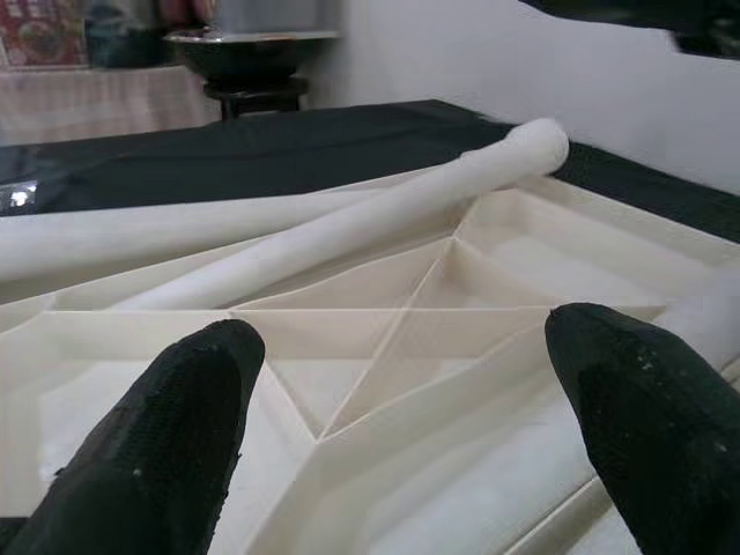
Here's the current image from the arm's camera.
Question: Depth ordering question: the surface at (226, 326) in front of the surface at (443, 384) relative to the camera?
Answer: yes

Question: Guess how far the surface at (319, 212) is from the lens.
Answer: 33.7 centimeters

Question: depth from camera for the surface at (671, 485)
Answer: 6.5 centimeters

